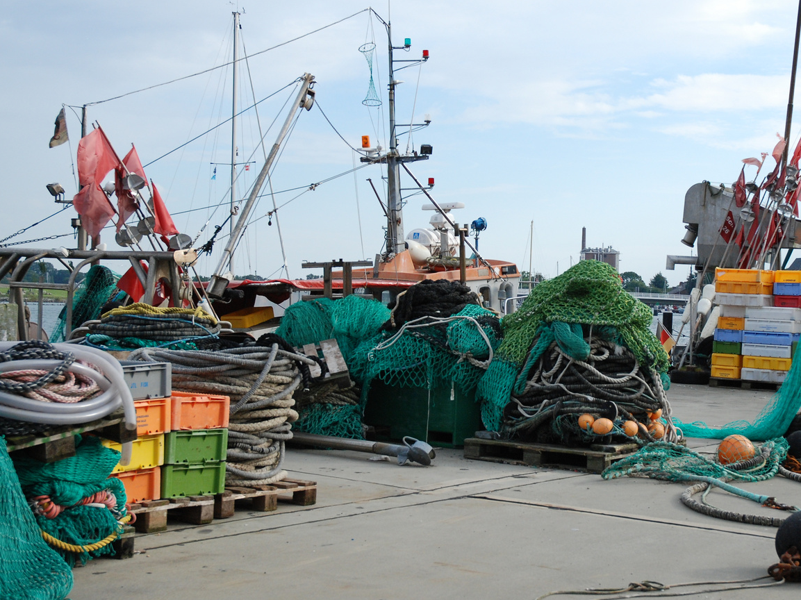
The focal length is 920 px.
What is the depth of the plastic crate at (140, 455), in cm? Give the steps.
Edges: (102, 443), (164, 436)
True size ≈ 37.5 cm
Size in the image = √((164 - 102)² + (443 - 436)²) = 62 px
Depth = focal length × true size / size in the image = 920 × 37.5 / 62 = 556.5 cm
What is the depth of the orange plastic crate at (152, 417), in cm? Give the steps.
Edges: (152, 398), (152, 434)
True size ≈ 21.7 cm
Size in the image = 434 - 398 = 36 px
Depth = focal length × true size / size in the image = 920 × 21.7 / 36 = 554.6 cm
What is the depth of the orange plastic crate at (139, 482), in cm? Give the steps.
Edges: (111, 475), (160, 468)
True size ≈ 29.8 cm
Size in the image = √((160 - 111)² + (475 - 468)²) = 49 px
Depth = focal length × true size / size in the image = 920 × 29.8 / 49 = 559.5 cm
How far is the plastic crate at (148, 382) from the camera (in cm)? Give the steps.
Edges: (124, 378), (171, 378)
True size ≈ 28.8 cm
Size in the image = 171 - 124 = 47 px
Depth = focal length × true size / size in the image = 920 × 28.8 / 47 = 563.7 cm
